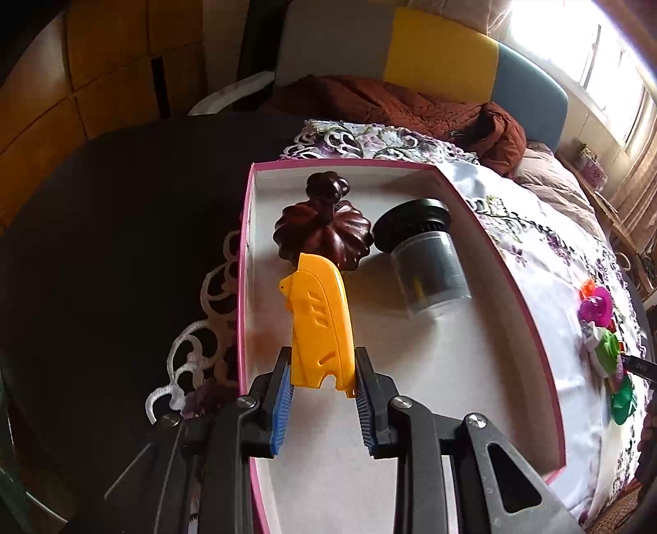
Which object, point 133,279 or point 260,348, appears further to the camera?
point 133,279

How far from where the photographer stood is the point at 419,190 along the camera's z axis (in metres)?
0.235

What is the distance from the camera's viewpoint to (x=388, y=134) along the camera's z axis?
294 mm

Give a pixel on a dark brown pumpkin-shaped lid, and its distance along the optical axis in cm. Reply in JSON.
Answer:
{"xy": [324, 229], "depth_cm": 14.8}

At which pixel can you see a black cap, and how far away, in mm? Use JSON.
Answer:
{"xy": [405, 222], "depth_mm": 148}

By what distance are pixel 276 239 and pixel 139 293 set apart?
0.120 m

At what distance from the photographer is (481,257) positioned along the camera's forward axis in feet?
0.593

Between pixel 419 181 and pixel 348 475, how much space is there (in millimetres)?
258

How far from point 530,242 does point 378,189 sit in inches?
8.32

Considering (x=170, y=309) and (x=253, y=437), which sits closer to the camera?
(x=253, y=437)

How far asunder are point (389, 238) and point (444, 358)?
0.284ft

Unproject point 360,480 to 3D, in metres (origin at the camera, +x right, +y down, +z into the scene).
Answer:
(0.020, 0.105, 0.107)

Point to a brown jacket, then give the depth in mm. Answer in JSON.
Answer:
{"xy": [410, 111], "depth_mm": 514}

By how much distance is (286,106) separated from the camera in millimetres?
570

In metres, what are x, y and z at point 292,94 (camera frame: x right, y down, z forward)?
(-0.089, -0.567, 0.581)

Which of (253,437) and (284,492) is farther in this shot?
(284,492)

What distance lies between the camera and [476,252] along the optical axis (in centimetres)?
18.7

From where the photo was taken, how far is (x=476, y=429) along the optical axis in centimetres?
5.6

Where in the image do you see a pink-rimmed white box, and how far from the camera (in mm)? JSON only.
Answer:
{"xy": [533, 328], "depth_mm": 132}

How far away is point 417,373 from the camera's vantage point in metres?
0.142

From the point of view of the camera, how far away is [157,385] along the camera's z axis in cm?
12.7
